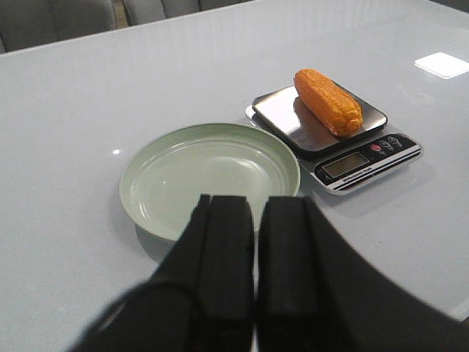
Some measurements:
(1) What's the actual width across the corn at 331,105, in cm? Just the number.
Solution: 4.7
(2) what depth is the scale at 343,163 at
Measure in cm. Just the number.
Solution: 48.7
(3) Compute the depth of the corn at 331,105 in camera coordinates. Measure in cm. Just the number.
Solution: 49.9
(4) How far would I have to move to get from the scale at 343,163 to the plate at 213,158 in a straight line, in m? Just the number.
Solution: 0.158
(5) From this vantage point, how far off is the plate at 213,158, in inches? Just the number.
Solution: 20.6
